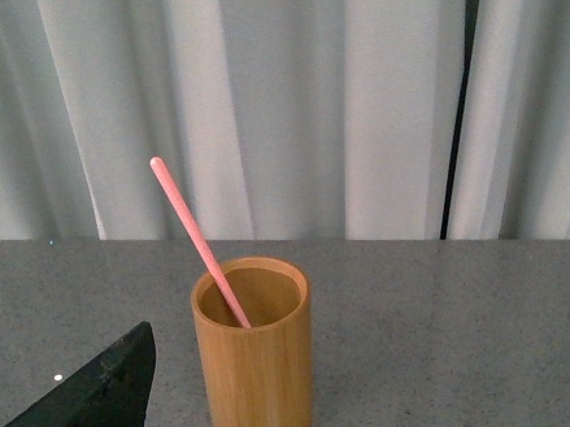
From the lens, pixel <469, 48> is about 56.1 cm away.
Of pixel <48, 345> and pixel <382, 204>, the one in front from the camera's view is pixel <48, 345>.
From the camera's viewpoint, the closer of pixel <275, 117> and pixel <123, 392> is pixel <123, 392>.
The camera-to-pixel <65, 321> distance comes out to 53.2 cm.
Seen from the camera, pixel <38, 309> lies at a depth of 55.1 cm.
